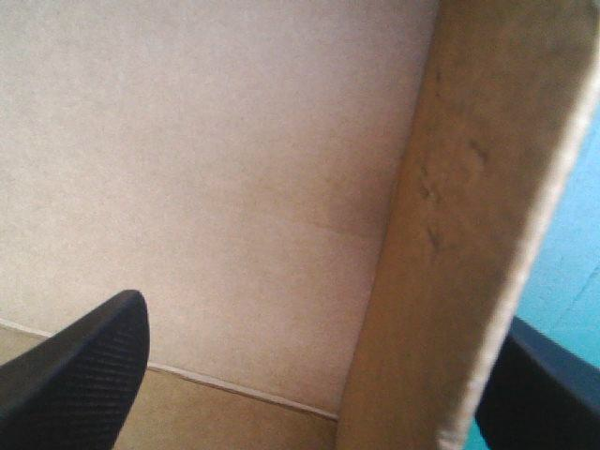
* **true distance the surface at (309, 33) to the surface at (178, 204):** 8.2 cm
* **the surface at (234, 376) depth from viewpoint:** 20.2 cm
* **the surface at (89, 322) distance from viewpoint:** 9.9 cm
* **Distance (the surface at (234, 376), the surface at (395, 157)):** 11.6 cm
